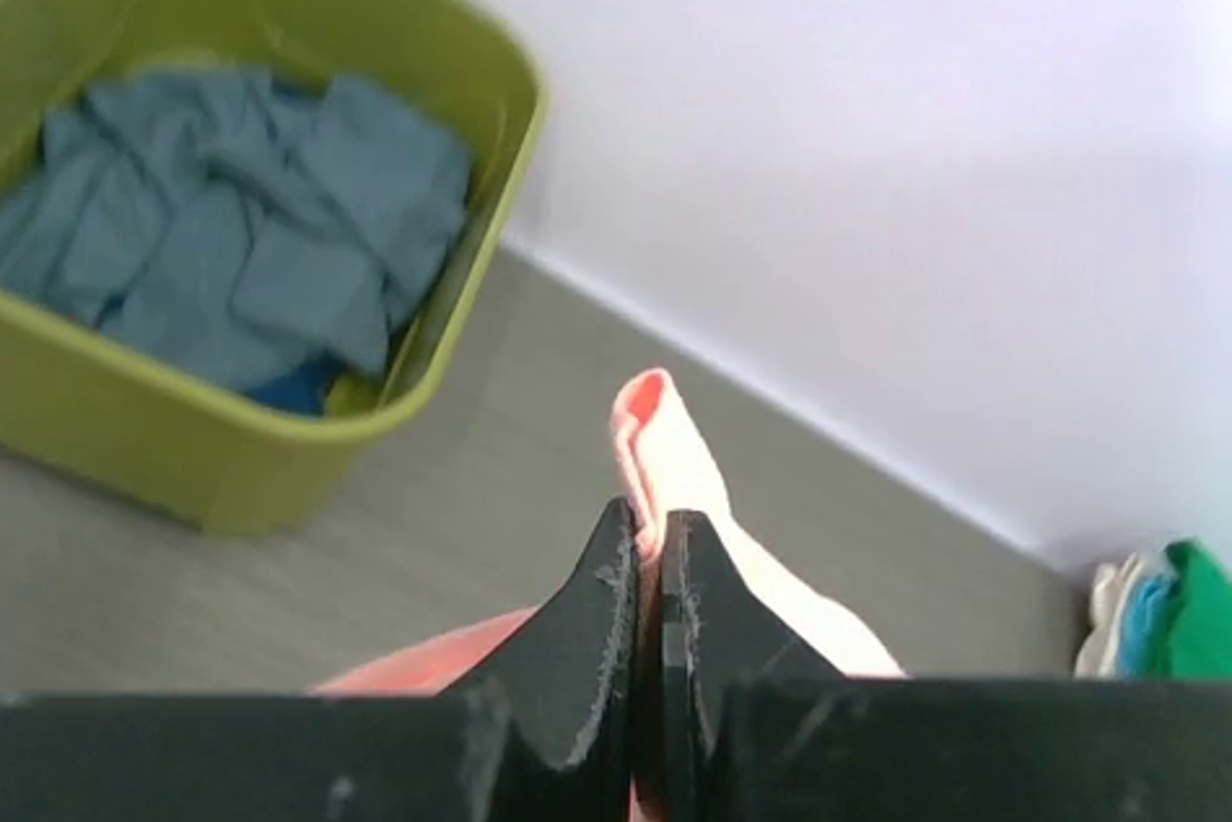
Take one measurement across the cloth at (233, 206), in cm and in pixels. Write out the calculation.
Physical span ≈ 25.0 cm
Edge pixels: (47, 121), (424, 293)
Span in pixels = sqrt((424 - 47)^2 + (293 - 121)^2) = 414 px
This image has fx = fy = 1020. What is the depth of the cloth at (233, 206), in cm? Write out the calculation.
Depth = focal length * physical span / span in pixels = 1020 * 25.0 / 414 = 61.6 cm
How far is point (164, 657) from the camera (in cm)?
53.4
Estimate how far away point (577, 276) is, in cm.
84.7
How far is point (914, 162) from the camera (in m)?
0.72
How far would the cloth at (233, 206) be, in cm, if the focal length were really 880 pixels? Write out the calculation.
Depth = focal length * physical span / span in pixels = 880 * 25.0 / 414 = 53.1 cm
